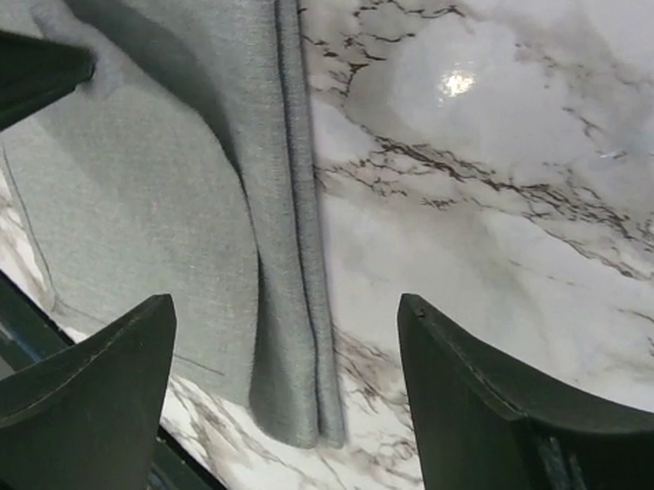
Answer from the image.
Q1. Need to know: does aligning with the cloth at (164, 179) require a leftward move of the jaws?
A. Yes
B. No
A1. A

